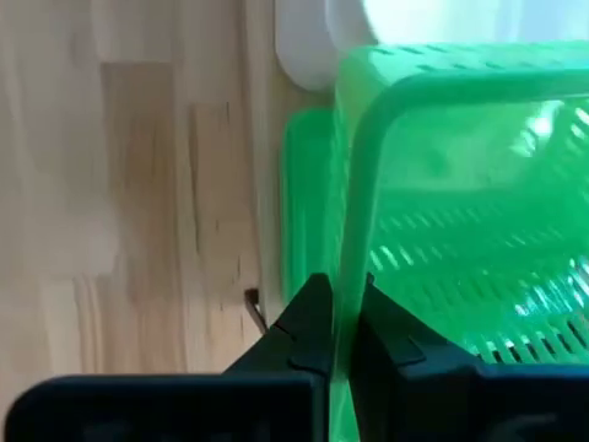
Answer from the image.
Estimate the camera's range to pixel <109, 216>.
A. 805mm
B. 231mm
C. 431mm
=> B. 231mm
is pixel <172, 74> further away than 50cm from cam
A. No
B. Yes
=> A. No
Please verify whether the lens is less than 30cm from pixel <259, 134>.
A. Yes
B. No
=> A. Yes
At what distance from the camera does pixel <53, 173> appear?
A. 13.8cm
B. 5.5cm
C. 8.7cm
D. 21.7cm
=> D. 21.7cm
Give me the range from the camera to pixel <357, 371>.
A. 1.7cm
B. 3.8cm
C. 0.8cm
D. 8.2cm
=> D. 8.2cm
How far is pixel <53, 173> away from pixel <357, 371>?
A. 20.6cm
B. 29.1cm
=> A. 20.6cm
